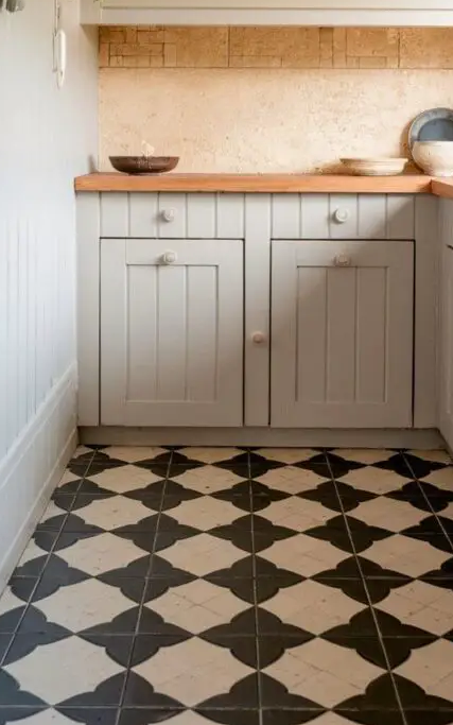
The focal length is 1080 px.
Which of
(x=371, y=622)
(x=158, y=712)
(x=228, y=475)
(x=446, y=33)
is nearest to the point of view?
(x=158, y=712)

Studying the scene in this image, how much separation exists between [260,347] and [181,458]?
0.44 metres

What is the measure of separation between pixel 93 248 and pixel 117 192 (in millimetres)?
201

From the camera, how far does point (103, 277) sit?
3.57m

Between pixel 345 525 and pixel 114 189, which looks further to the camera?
pixel 114 189

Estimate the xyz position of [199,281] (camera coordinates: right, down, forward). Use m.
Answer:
(-0.09, -0.27, 3.56)

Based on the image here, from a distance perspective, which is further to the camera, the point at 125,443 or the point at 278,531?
the point at 125,443

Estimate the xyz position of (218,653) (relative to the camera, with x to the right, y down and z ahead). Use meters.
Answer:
(-0.02, 0.57, 2.16)

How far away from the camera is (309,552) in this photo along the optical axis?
269 cm

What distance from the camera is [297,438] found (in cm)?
367

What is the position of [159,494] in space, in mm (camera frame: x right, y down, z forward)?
(-192, 378, 3141)

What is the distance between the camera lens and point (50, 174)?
3.07 meters

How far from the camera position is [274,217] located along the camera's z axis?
3522 mm

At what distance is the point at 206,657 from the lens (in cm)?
214

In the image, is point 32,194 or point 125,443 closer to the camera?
point 32,194

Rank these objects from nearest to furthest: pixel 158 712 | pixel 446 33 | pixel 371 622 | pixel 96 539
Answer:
1. pixel 158 712
2. pixel 371 622
3. pixel 96 539
4. pixel 446 33

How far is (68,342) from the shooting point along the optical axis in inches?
136

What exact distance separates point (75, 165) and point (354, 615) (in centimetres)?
187

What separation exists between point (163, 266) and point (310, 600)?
4.83 feet

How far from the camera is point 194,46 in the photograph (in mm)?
4027

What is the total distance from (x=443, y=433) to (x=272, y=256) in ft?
2.62

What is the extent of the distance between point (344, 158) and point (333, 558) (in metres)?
1.72

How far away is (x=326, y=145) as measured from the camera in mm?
4070
